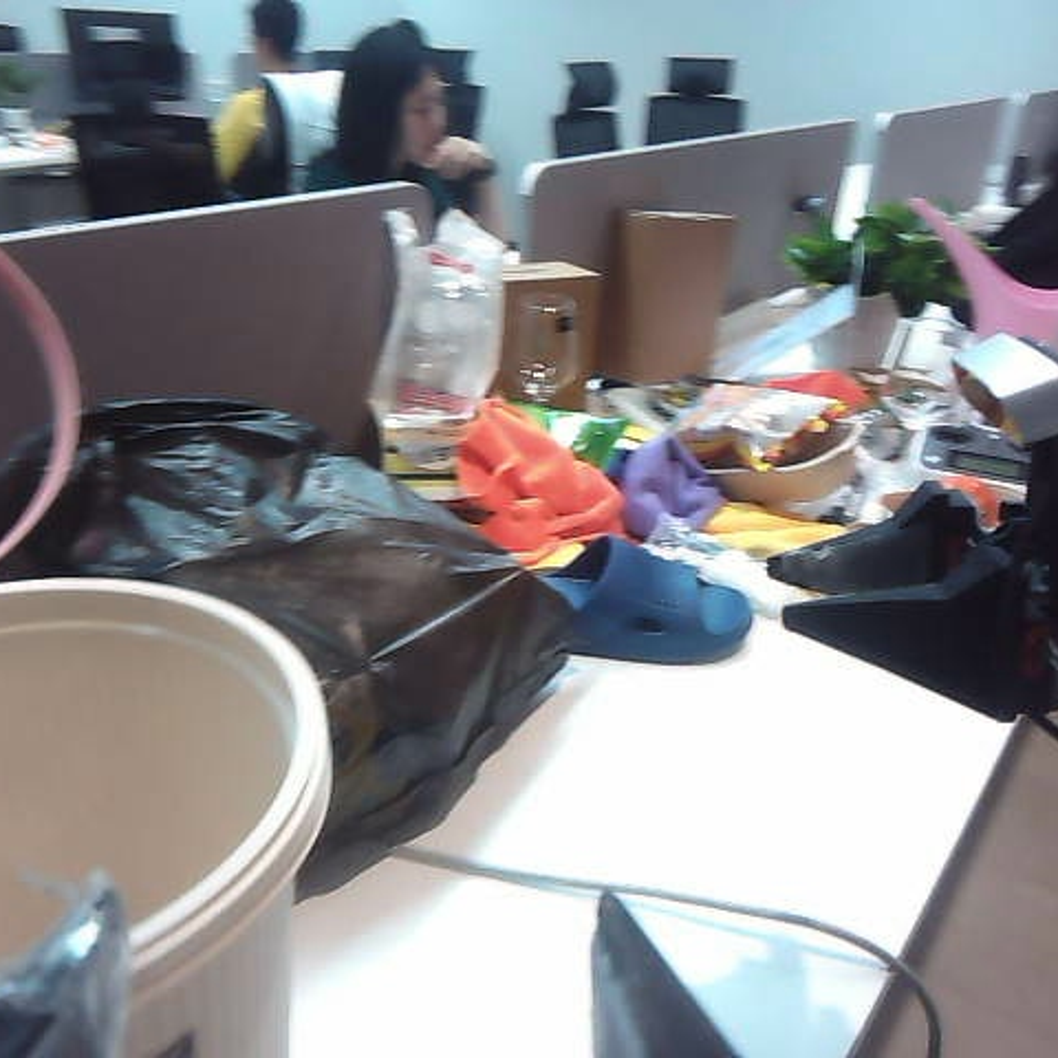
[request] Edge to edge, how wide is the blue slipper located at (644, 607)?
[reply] It's about 9.6 cm across.
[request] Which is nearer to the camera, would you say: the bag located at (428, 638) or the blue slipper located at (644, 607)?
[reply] The bag.
